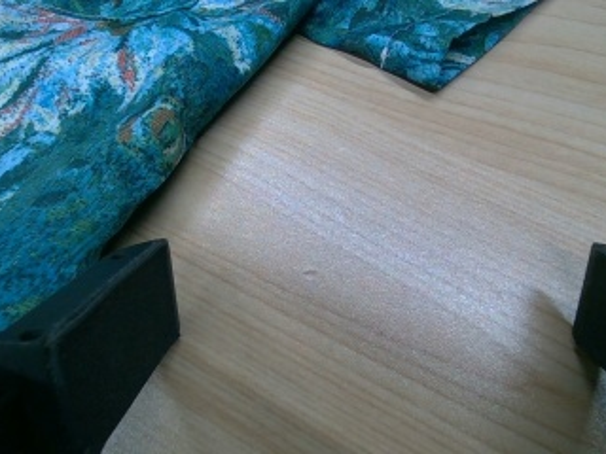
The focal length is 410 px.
Q: How distant is the spot at pixel x=529, y=103 from the spot at pixel x=500, y=432, in m? A rough figure will do.
A: approximately 0.10 m
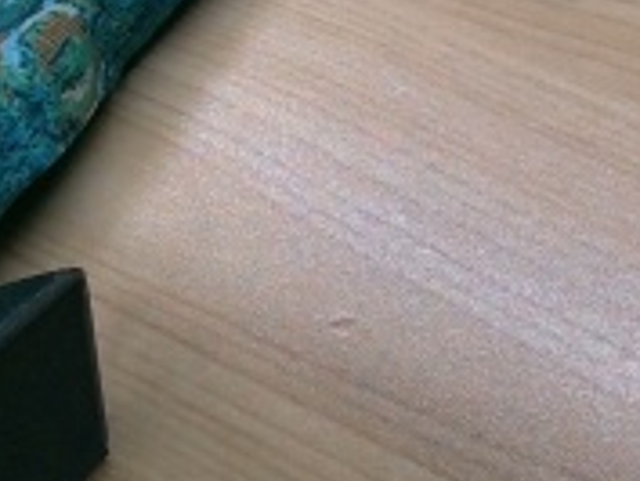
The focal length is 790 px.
Q: How distant is the spot at pixel x=367, y=247 from the spot at pixel x=178, y=84, in m? A rough figure will do.
A: approximately 0.04 m
